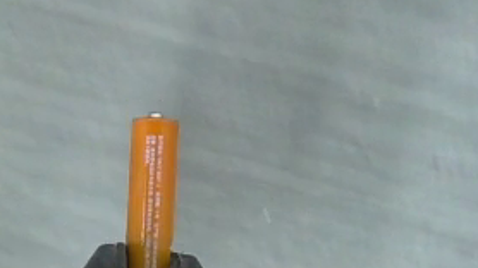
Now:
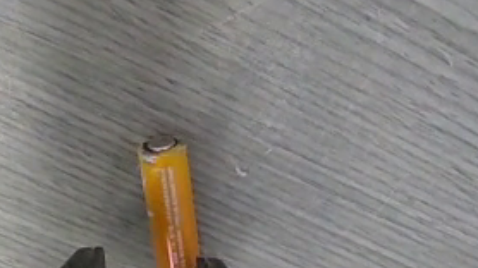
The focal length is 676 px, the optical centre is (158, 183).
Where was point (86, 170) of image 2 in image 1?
out of view
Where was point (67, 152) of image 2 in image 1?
out of view
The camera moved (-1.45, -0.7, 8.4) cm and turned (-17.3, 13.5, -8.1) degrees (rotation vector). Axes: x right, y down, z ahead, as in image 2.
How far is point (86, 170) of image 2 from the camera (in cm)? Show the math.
In image 1: out of view, so can't triangulate
Estimated depth ≈ 15.0 cm
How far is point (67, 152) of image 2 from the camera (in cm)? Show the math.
In image 1: out of view, so can't triangulate
Estimated depth ≈ 14.8 cm
